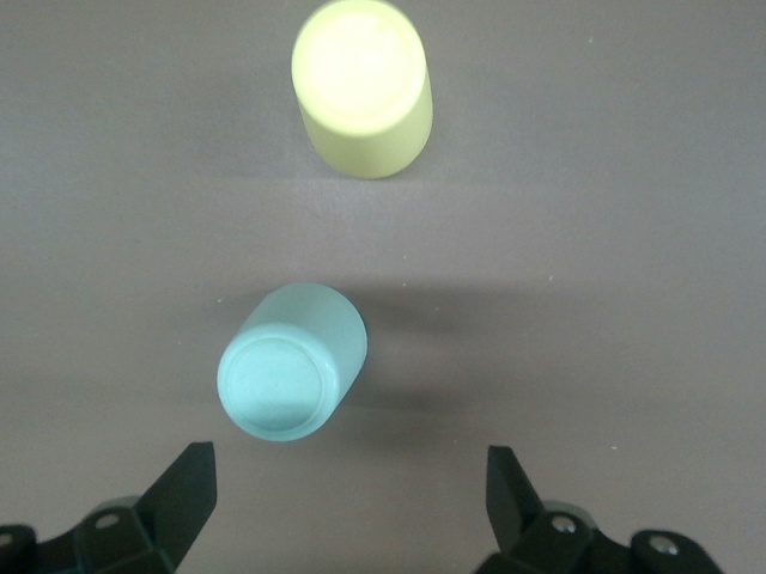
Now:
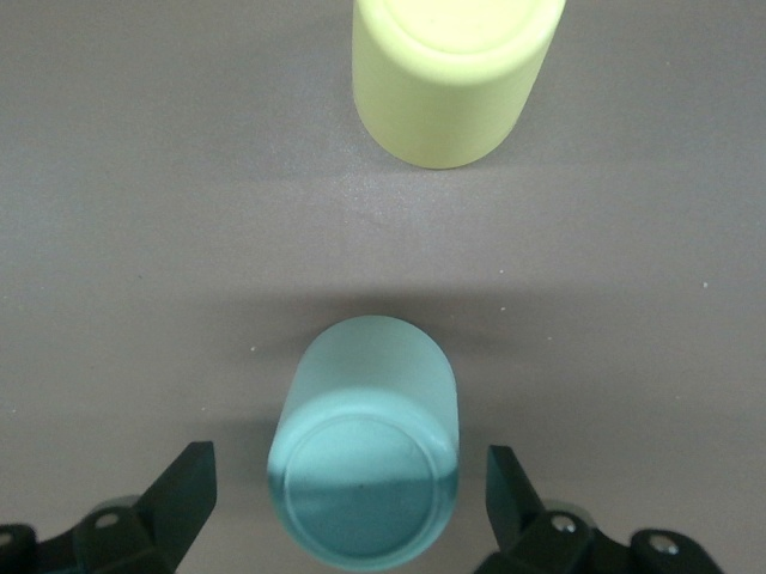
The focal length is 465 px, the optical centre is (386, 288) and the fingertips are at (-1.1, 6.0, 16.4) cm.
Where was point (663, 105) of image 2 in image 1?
[529, 145]
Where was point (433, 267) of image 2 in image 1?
[355, 250]
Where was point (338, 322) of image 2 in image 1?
[284, 285]
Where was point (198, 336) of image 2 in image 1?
[178, 289]
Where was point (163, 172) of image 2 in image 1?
[159, 164]
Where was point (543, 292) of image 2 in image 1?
[435, 275]
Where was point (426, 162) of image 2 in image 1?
[354, 174]
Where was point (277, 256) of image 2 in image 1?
[241, 233]
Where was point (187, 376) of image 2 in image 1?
[167, 318]
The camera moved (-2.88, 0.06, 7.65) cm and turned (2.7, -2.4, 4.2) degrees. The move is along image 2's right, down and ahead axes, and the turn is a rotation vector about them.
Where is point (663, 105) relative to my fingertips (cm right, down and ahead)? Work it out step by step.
Match in image 1: (529, 145)
Lens distortion: small
Corrected for the turn = (529, 145) rotated by (-2.7, 2.4, -4.2) degrees = (538, 156)
Shift in x = 538 - 663 = -125 px
Pixels from centre = 538 - 386 = 152 px
Depth = (focal length * move right - pixels from centre * move ahead) / shift = (465 * (-2.88) - 152 * 7.65) / (-125) = (-1339.2 - 1162.8) / (-125) = -2502 / (-125) = 20.0 cm
Right of the camera ~ 12.1 cm
Down from the camera ~ -8.0 cm
Offset = (right, down, depth) - fingertips = (12.1, -8.0, 20.0) - (-1.1, 6.0, 16.4) = (13.2, -14.0, 3.6) cm
Between the fingers? no
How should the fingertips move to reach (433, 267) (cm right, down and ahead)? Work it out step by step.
Match in image 1: (355, 250)
Lens distortion: small
Corrected for the turn = (355, 250) rotated by (-2.7, 2.4, -4.2) degrees = (373, 274)
Shift in x = 373 - 433 = -60 px
Pixels from centre = 373 - 386 = -13 px
Depth = (focal length * move right - pixels from centre * move ahead) / shift = (465 * (-2.88) - (-13) * 7.65) / (-60) = (-1339.2 - (-99.45)) / (-60) = -1239.75 / (-60) = 20.7 cm
Right of the camera = (x - centre x) * depth / focal length = (433 - 386) * 20.7 / 465 = 2.1 cm
Down from the camera = (y - centre y) * depth / focal length = (267 - 288) * 20.7 / 465 = -0.9 cm
Offset = (right, down, depth) - fingertips = (2.1, -0.9, 20.7) - (-1.1, 6.0, 16.4) = (3.2, -6.9, 4.3) cm
Between the fingers? no
